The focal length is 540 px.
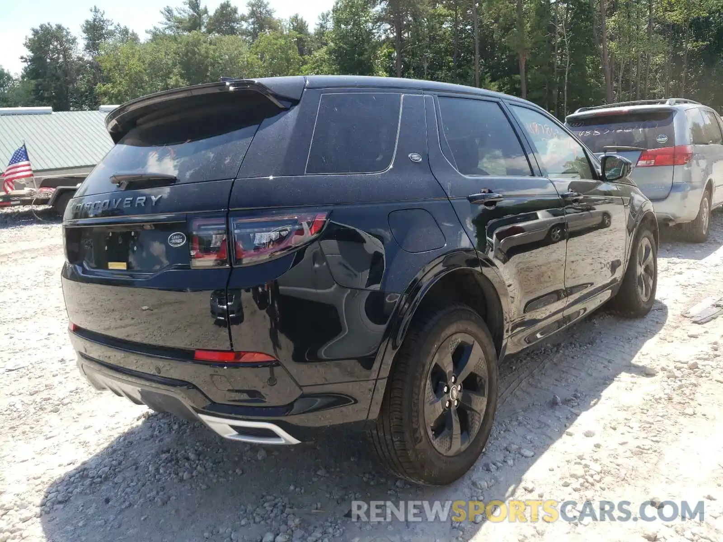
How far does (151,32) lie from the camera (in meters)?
77.7

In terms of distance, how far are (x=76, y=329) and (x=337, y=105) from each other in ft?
5.30

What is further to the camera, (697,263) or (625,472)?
(697,263)

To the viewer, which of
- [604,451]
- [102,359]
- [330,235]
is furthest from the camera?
[604,451]

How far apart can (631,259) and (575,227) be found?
130cm

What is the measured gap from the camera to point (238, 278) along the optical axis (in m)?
1.94

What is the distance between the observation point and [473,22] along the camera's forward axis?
41.1 meters

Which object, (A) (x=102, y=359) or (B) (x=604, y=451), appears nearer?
(A) (x=102, y=359)

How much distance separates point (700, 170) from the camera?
718cm

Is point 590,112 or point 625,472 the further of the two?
point 590,112

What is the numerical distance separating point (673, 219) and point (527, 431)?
526cm

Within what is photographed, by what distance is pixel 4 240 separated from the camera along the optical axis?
1107 centimetres

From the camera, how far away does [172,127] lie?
2.43m

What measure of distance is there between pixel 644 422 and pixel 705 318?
6.98 ft

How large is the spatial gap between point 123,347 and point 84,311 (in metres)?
0.35

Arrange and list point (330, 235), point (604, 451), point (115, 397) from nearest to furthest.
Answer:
point (330, 235)
point (604, 451)
point (115, 397)

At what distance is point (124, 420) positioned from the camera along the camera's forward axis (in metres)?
3.36

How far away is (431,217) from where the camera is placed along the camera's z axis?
2.40m

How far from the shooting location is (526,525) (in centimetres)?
234

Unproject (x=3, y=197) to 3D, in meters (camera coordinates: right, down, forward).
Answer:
(-8.49, -1.74, 12.93)

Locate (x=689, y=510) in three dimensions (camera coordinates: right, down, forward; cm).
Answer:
(143, 105, 238)

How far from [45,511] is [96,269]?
1.17m

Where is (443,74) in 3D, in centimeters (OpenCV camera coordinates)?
(658, -1567, 4347)
